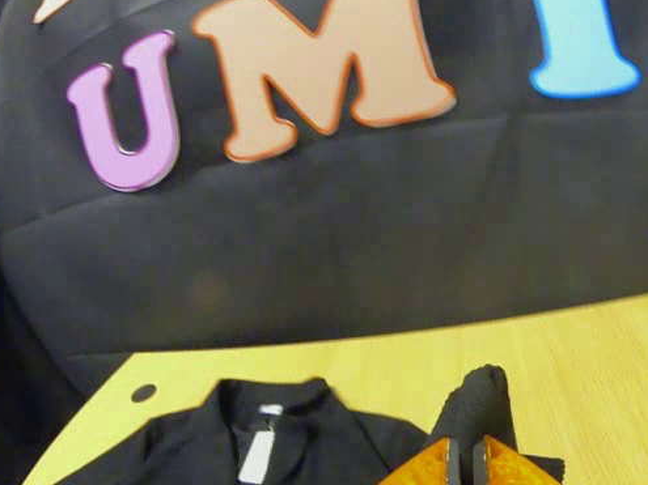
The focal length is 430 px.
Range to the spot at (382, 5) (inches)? approx. 20.8 inches
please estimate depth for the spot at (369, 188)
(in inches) approx. 25.0 inches
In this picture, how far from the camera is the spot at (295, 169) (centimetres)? approx. 65.4 centimetres
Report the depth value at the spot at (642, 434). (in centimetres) approx. 27.1 centimetres
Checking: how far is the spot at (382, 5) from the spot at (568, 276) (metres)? approx. 0.548 metres
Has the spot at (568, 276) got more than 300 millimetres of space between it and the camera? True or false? true
